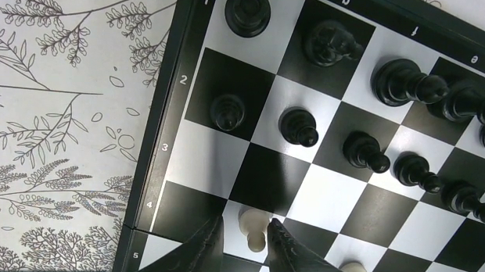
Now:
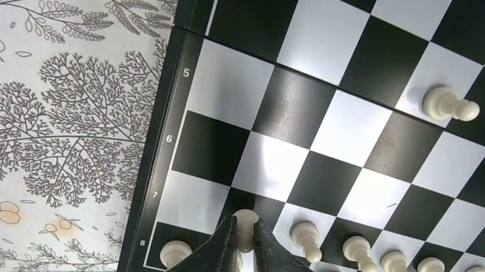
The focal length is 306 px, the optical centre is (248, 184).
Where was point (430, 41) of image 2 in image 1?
[339, 233]
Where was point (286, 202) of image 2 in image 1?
out of view
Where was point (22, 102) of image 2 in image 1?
[6, 259]
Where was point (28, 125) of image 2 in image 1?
out of view
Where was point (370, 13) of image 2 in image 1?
[285, 216]
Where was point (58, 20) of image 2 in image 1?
[35, 207]
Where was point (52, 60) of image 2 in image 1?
[31, 232]
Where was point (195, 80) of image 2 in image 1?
[143, 260]
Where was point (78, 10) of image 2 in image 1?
[51, 200]
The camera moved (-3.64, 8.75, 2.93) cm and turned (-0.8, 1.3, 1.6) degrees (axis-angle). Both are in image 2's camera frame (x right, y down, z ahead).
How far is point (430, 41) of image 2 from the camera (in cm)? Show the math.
In image 1: (339, 233)
Lens distortion: small
Without the rotation = (339, 233) rotated by (0.8, -1.3, -1.6) degrees = (333, 226)
Disparity in y = 226 − 41 = 185 px
Pixels from centre = 226 − 184 = 42 px
Depth = (focal length × move down − pixels from centre × move ahead) ÷ disparity = (306 × 8.75 − 42 × 2.93) ÷ 185 = (2677.5 − 123.06) ÷ 185 = 2554.44 ÷ 185 = 13.8 cm
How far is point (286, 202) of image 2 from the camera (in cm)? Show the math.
In image 1: out of view, so can't triangulate
Depth by eye ≈ 16.6 cm
